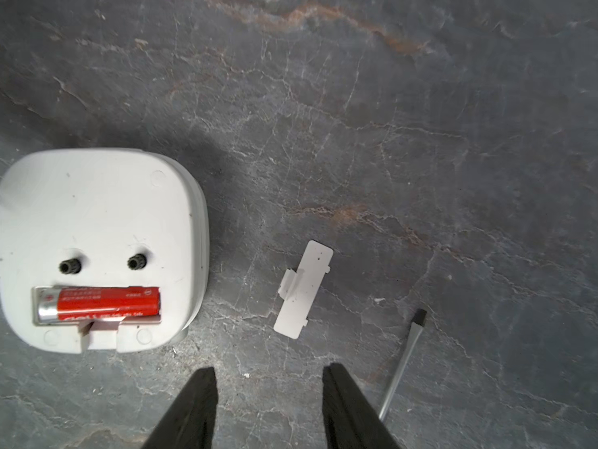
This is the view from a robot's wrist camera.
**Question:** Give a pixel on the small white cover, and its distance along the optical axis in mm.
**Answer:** 302,289, 170 millimeters

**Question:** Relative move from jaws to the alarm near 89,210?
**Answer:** The fingertips need to go 85 millimeters left, 41 millimeters up and 54 millimeters forward.

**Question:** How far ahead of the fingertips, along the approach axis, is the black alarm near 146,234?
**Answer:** I can't find the black alarm in this picture.

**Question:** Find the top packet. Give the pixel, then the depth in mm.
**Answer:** I can't spot any top packet.

